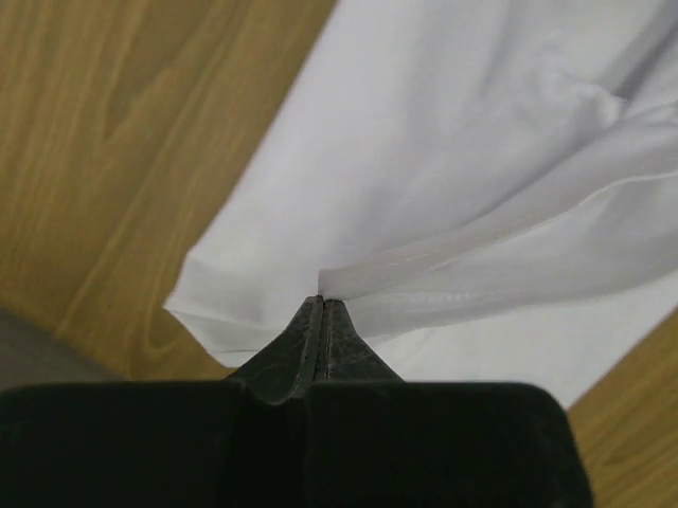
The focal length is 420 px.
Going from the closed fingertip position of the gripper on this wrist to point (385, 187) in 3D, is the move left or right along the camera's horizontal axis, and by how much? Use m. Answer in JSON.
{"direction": "right", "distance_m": 0.028}

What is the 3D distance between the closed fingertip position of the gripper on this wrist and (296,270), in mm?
85

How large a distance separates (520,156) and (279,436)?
0.191m

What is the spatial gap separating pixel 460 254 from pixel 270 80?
0.129m

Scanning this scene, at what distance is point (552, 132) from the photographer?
0.195m

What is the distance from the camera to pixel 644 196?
0.641ft

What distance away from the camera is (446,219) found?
0.214m

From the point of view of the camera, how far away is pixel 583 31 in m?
0.180

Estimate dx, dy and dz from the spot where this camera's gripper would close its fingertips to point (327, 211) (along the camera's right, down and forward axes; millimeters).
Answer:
(-2, -42, 70)

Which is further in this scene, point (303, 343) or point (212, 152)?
point (212, 152)

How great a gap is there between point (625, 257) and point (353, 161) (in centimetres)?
14.8

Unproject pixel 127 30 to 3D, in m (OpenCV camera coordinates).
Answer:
(-0.104, -0.111, 0.198)

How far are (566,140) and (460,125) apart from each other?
5.1cm

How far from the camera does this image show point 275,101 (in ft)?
0.667

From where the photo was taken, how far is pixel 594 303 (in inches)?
8.76

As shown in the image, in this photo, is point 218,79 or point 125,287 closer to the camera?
point 218,79

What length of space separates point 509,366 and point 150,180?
0.228 m

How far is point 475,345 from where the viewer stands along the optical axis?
238 millimetres

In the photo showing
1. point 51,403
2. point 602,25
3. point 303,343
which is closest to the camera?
point 51,403

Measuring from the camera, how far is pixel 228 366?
25.8 centimetres

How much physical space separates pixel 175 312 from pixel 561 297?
0.716 feet

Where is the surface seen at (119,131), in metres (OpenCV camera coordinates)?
(-0.117, -0.067, 0.216)

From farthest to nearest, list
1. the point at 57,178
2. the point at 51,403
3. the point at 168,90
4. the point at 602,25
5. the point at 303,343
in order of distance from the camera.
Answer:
the point at 57,178 → the point at 168,90 → the point at 602,25 → the point at 303,343 → the point at 51,403

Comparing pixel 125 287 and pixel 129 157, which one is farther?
pixel 125 287

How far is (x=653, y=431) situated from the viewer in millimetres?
251

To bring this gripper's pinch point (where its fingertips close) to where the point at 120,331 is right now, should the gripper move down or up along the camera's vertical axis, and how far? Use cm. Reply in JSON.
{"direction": "down", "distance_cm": 2.9}

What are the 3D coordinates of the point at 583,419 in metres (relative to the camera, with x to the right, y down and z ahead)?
(0.148, 0.098, 0.252)
